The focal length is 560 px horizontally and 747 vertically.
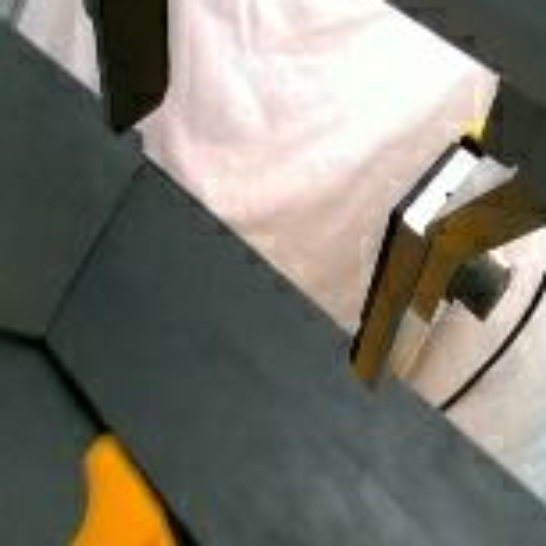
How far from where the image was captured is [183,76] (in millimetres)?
712

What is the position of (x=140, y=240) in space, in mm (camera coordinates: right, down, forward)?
(-129, -23, 536)

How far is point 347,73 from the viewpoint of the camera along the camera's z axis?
639 millimetres

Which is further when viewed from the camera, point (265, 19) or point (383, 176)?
point (265, 19)

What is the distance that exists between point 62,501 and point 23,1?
2.586 feet

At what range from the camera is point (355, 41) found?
0.65m

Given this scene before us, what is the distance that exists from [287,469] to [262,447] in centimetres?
2.2

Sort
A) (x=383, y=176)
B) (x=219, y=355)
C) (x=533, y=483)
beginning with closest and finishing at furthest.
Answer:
(x=219, y=355) < (x=533, y=483) < (x=383, y=176)

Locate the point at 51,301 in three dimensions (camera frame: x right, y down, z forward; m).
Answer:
(-0.191, 0.018, 0.464)

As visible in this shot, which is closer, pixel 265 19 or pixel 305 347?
pixel 305 347

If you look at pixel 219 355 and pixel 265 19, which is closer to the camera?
pixel 219 355

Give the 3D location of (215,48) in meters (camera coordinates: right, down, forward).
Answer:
(-0.073, -0.210, 0.709)

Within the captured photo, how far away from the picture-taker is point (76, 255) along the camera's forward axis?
1.643 ft

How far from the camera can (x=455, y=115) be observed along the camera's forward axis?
56.5cm

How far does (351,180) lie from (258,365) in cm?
21.1

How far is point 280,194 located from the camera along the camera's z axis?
0.63m

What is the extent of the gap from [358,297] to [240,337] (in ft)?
0.55

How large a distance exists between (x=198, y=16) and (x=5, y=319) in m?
0.43

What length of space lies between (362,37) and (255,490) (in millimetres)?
420

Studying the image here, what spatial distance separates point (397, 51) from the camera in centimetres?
61.7

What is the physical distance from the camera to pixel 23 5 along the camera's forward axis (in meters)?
0.90

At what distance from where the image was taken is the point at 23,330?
0.43 meters

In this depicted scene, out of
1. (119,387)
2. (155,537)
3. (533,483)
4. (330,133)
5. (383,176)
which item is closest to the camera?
(155,537)
